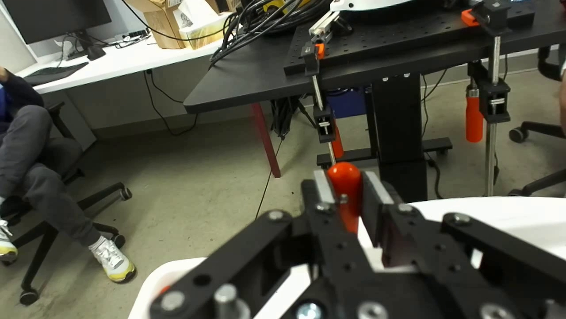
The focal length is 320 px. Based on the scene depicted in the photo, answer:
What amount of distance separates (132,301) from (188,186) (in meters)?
0.65

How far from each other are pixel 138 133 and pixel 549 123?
8.335 feet

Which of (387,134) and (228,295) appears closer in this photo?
(228,295)

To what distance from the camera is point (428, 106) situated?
71.16 inches

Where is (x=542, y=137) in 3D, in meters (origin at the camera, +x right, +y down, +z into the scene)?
(1.108, -0.095, 1.380)

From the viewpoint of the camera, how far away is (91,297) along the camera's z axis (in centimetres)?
133.9

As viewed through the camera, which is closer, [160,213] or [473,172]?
[473,172]

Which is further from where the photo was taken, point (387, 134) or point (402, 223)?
point (387, 134)

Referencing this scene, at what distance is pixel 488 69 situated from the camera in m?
0.37

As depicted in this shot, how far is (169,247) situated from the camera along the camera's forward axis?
1434mm

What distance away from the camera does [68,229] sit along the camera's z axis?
129.5cm

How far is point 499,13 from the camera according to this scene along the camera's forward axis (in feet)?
1.07

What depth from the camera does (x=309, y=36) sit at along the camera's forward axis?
0.52 m

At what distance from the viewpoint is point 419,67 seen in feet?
1.27

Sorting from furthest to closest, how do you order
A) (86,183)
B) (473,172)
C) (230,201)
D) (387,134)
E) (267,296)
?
1. (86,183)
2. (230,201)
3. (473,172)
4. (387,134)
5. (267,296)

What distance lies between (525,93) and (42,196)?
7.251ft

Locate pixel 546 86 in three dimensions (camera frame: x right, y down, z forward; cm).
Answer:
(133.6, -37.0, 164.2)

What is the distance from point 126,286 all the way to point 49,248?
50.3 cm

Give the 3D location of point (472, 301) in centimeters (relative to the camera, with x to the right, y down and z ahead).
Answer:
(4.5, 3.3, 7.7)

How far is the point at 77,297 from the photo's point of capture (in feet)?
4.46

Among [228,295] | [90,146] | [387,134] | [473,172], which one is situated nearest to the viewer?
[228,295]

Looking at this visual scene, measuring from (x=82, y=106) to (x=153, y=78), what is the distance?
704 millimetres

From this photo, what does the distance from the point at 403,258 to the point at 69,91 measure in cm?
281.4
